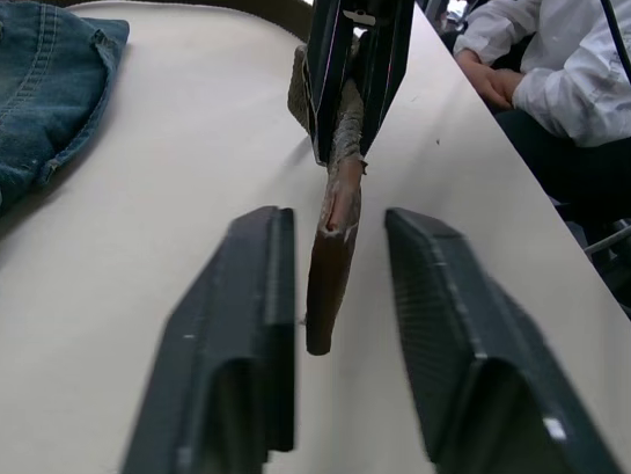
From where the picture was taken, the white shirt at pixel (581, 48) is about 87 cm away.
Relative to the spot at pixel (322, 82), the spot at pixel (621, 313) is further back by 8 cm.
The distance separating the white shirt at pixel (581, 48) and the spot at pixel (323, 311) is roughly 101 cm.
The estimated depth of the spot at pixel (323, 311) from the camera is 9 cm.
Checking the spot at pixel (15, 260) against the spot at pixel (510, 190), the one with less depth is the spot at pixel (15, 260).
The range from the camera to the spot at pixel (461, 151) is 32 cm.
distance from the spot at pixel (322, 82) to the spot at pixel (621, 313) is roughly 20 cm
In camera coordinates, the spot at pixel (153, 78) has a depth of 31 cm.
